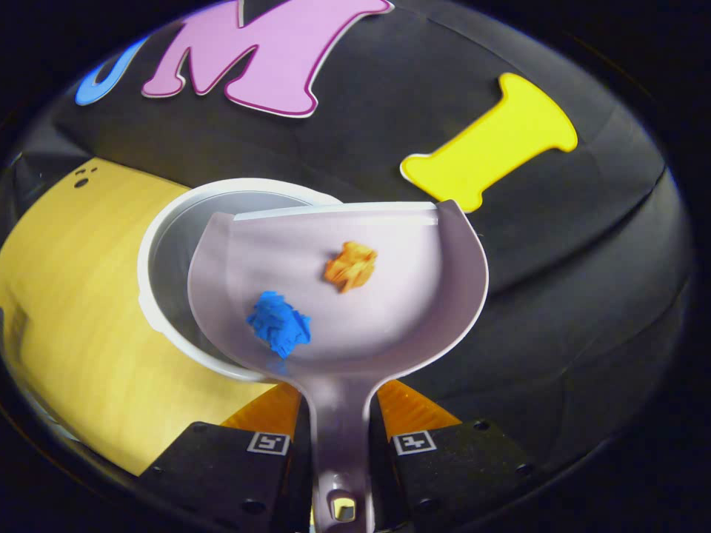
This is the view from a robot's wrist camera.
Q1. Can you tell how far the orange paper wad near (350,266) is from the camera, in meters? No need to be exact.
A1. Approx. 0.17 meters

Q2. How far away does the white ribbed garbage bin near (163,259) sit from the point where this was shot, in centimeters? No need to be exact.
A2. Approx. 17 centimeters

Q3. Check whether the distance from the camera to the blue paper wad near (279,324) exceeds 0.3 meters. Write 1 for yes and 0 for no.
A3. 0

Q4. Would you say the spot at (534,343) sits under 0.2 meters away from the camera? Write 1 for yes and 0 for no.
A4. 0

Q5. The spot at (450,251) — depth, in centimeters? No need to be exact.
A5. Approx. 18 centimeters

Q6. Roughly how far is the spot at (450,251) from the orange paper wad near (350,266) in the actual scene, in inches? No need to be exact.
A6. Approx. 3 inches

